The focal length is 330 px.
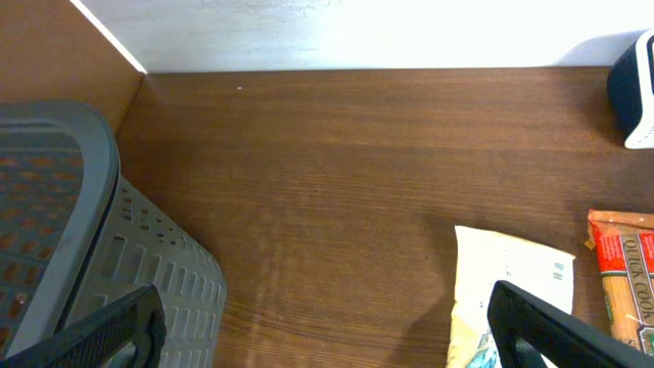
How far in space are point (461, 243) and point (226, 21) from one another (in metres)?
0.471

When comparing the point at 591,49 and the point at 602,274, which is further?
the point at 591,49

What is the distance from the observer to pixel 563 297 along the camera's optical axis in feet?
1.114

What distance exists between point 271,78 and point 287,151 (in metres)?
0.162

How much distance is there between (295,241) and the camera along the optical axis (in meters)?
0.450

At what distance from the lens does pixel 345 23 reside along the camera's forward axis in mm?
488

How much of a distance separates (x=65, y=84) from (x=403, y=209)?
1.749 ft

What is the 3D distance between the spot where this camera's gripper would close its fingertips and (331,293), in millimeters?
333

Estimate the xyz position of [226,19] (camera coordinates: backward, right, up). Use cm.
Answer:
(-51.4, -15.9, 25.7)

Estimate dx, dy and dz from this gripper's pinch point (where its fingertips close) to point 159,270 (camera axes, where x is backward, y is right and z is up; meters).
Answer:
(-0.176, -0.137, -0.037)

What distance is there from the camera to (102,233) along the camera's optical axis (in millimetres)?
173

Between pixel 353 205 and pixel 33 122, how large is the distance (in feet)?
1.119

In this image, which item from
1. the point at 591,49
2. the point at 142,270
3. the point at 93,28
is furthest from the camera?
the point at 93,28

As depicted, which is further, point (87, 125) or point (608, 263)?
point (608, 263)

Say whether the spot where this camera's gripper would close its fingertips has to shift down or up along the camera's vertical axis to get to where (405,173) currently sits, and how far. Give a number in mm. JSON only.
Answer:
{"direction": "up", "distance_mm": 50}

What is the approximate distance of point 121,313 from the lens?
78 mm

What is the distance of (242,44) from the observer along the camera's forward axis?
557 millimetres

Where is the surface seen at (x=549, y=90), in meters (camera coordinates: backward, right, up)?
(-0.486, 0.327, 0.139)

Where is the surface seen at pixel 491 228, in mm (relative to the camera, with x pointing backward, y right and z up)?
(-414, 204, -55)

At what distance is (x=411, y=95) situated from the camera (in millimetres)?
523

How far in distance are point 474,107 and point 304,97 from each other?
0.882 ft

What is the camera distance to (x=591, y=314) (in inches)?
14.09

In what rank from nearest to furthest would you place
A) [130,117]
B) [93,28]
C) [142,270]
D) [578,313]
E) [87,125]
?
[87,125] < [142,270] < [578,313] < [93,28] < [130,117]

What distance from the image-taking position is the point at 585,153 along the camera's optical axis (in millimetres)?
436

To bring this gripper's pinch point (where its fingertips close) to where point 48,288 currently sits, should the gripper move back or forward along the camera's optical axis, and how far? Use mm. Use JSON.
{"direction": "forward", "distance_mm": 58}

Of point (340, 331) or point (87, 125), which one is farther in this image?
point (340, 331)

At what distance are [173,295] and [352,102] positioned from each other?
37.9cm
